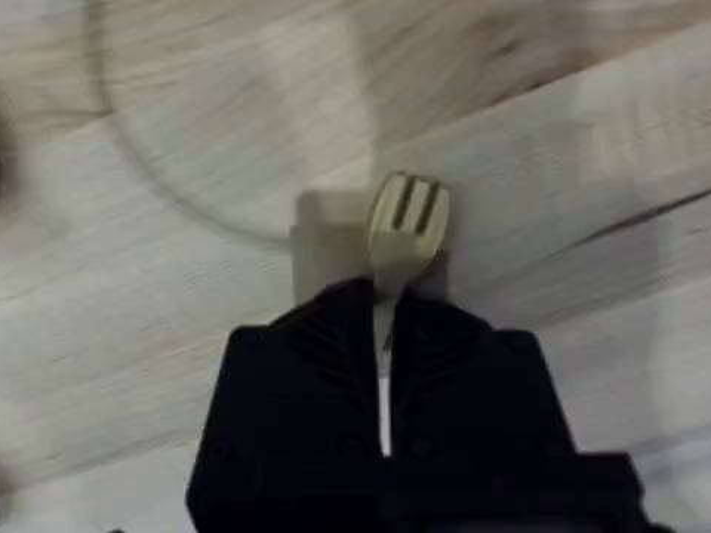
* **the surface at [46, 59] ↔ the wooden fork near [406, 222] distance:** 124 mm
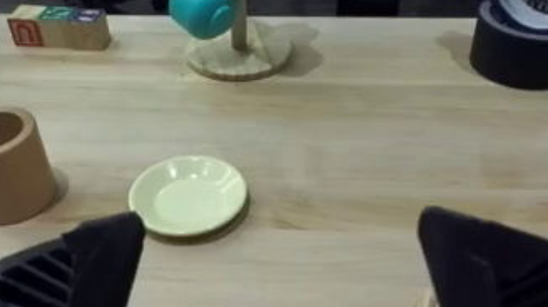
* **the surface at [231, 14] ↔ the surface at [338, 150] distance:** 155 mm
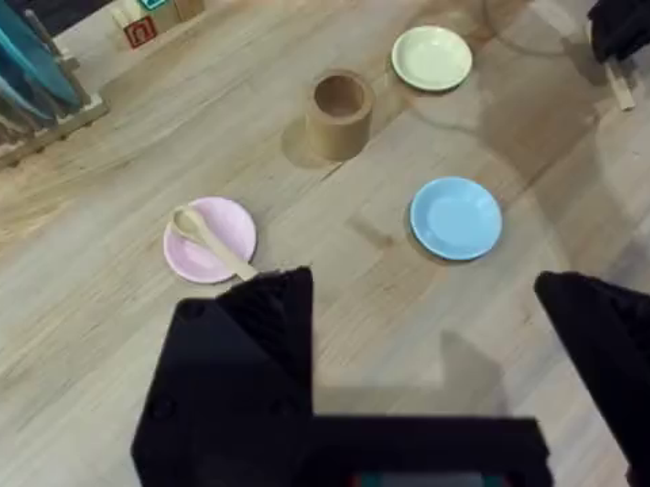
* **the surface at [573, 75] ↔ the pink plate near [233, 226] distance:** 372 mm
